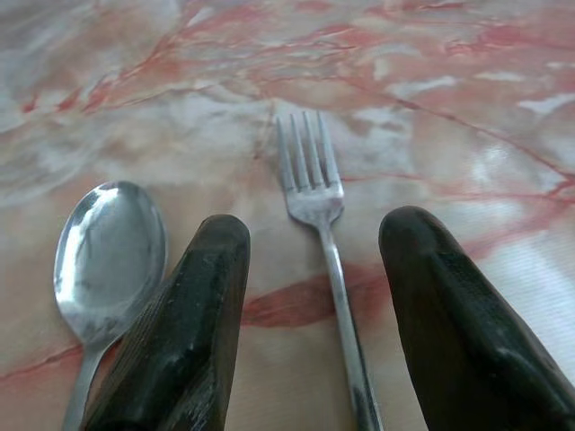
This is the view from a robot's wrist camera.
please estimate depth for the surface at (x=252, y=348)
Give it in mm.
119

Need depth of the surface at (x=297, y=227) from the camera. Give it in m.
0.147

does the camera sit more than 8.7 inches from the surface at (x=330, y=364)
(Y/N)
N

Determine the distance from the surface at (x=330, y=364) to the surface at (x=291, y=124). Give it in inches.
4.7

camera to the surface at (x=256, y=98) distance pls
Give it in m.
0.204

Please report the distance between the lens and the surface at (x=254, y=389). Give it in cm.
11.1

